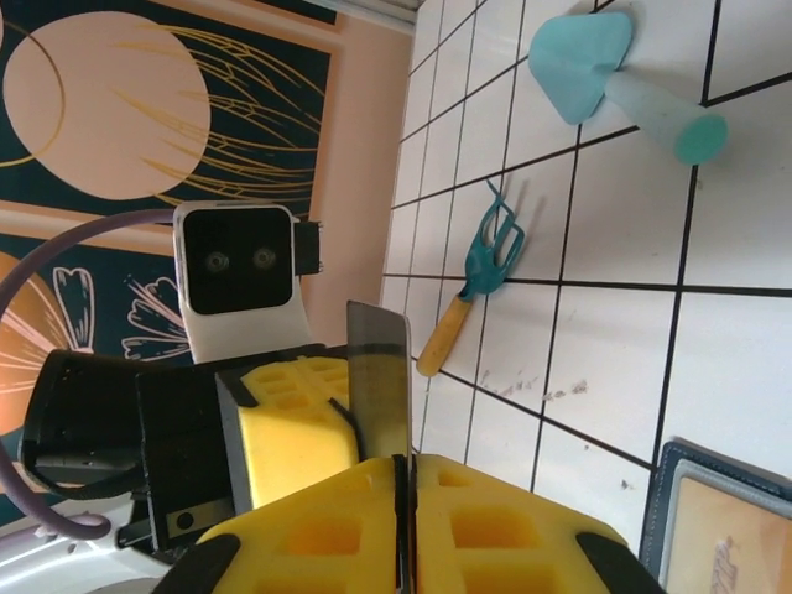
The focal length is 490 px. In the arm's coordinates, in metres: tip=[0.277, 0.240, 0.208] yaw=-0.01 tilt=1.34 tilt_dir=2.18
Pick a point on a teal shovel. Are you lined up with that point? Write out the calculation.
Teal shovel: at (613, 62)
Going straight down, the gripper lands: right of the picture
Offset right in the picture ≈ -0.060 m
Offset up in the picture ≈ 0.270 m
Picture right, in the arm's axes = (cos(yaw), sin(yaw)) = (cos(-0.01), sin(-0.01)) = (1.000, -0.010)
Picture up, in the arm's axes = (-sin(yaw), cos(yaw)) = (0.010, 1.000)
Move = offset right × picture right + offset up × picture up = -0.060 × (1.000, -0.010) + 0.270 × (0.010, 1.000) = (-0.057, 0.271) m
New position = tip + move = (0.277, 0.240) + (-0.057, 0.271) = (0.220, 0.511) m
Length of the move = √((-0.057)² + 0.271²) = 0.277 m
Lined up (within 0.02 m)? 0.277 ≥ 0.02, so no
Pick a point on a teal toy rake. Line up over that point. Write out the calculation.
Teal toy rake: at (477, 266)
Going straight down, the gripper lands: right of the picture
Offset right in the picture ≈ -0.251 m
Offset up in the picture ≈ 0.219 m
Picture right, in the arm's axes = (cos(yaw), sin(yaw)) = (cos(-0.01), sin(-0.01)) = (1.000, -0.010)
Picture up, in the arm's axes = (-sin(yaw), cos(yaw)) = (0.010, 1.000)
Move = offset right × picture right + offset up × picture up = -0.251 × (1.000, -0.010) + 0.219 × (0.010, 1.000) = (-0.249, 0.222) m
New position = tip + move = (0.277, 0.240) + (-0.249, 0.222) = (0.028, 0.462) m
Length of the move = √((-0.249)² + 0.222²) = 0.334 m
Lined up before the move (within 0.02 m)? 0.334 ≥ 0.02, so no
